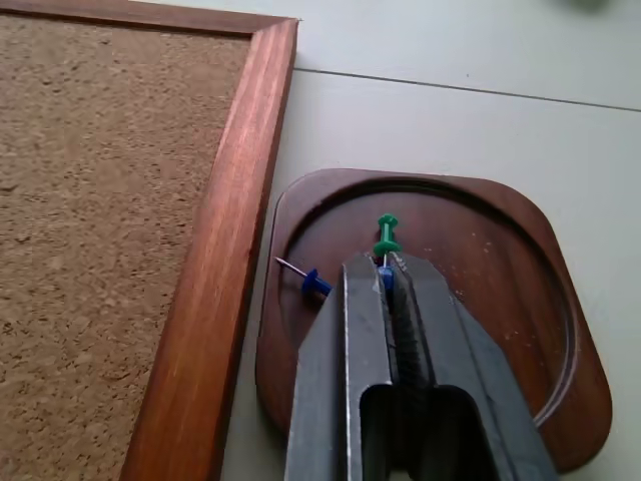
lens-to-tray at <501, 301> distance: 122 mm
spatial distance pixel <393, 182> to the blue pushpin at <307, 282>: 52 mm
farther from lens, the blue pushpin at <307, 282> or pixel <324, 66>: pixel <324, 66>
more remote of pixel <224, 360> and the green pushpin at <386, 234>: the green pushpin at <386, 234>
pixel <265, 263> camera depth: 125 mm
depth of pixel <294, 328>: 110 mm
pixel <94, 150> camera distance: 134 mm
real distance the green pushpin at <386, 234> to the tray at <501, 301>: 41 mm
